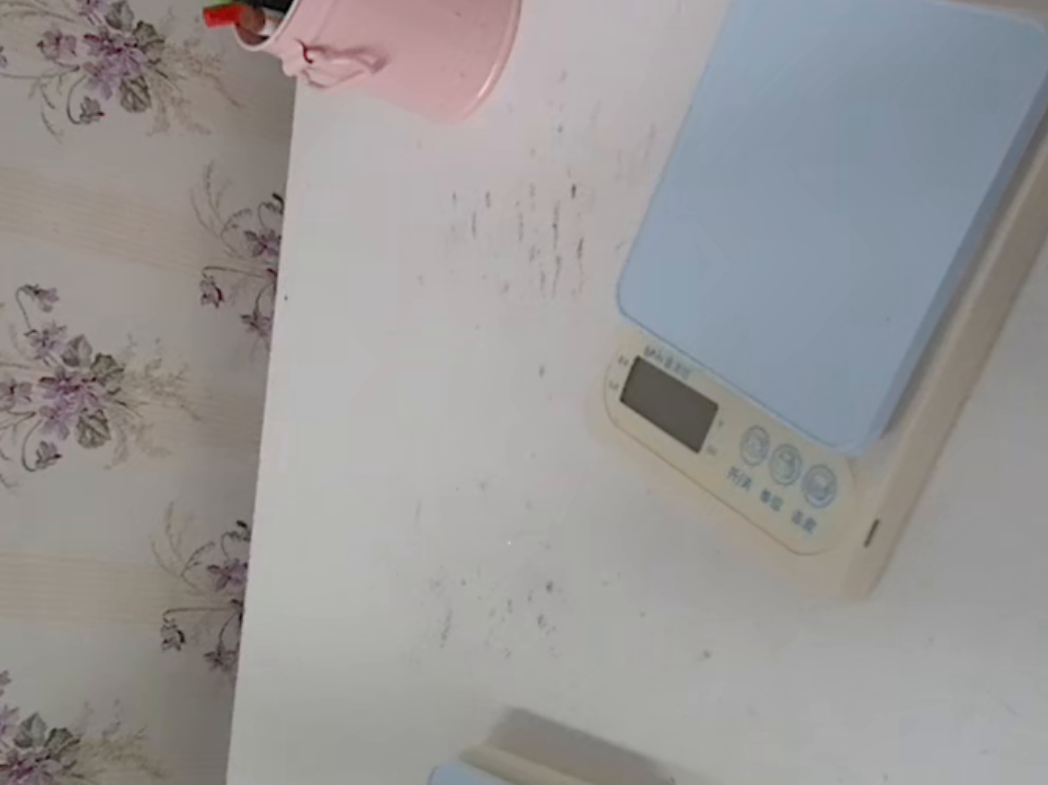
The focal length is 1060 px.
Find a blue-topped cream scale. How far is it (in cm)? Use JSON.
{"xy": [892, 122], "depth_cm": 32.0}
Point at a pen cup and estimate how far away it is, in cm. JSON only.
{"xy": [401, 25], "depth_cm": 49.9}
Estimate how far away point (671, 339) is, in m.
0.38
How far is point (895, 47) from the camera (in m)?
0.32
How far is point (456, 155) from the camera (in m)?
0.56
